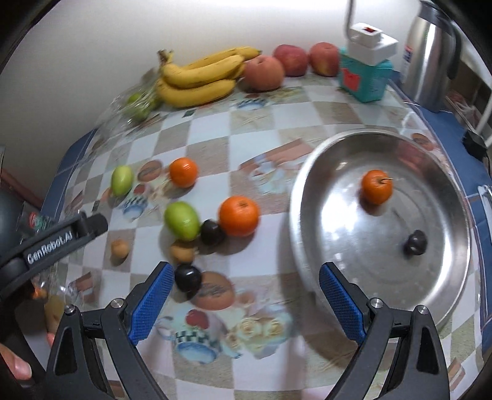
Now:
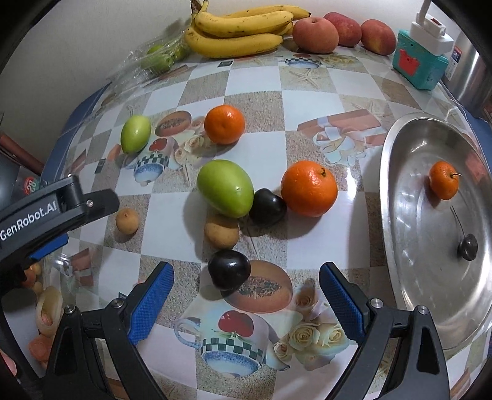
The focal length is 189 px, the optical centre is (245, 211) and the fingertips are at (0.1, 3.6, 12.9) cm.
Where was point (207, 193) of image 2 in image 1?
[168, 226]
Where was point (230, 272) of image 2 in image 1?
[187, 279]
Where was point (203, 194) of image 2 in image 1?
[167, 227]
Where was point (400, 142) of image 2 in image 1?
[322, 164]
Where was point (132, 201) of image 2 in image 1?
[123, 234]
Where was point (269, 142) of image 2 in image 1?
[216, 183]
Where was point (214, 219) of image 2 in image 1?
[175, 243]
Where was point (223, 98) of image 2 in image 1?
[184, 148]
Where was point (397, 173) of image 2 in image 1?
[323, 190]
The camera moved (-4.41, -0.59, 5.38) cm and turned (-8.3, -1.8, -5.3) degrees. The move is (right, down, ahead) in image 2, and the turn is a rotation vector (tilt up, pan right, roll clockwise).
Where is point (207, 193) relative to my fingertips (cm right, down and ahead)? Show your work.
Match in image 1: (168, 226)
Lens distortion: too large to triangulate
Depth ~ 12.4 cm
Right of the camera = (x - centre x) * depth / focal length = (207 - 245) * 12.4 / 189 = -2.5 cm
Down from the camera = (y - centre y) * depth / focal length = (193 - 211) * 12.4 / 189 = -1.2 cm
From the fingertips = (right, down, depth) - fingertips = (-2.5, -1.2, 12.4) - (0.1, 3.6, 12.9) = (-2.6, -4.8, -0.5) cm
Between the fingers? no
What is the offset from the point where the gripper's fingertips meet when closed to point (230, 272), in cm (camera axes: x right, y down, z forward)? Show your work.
Match in image 1: (187, 279)
Lens distortion: too large to triangulate
Depth ~ 11.8 cm
Right of the camera ~ -0.9 cm
Down from the camera ~ 4.0 cm
From the fingertips = (right, down, depth) - fingertips = (-0.9, 4.0, 11.8) - (0.1, 3.6, 12.9) = (-1.0, 0.4, -1.1) cm
Between the fingers? yes
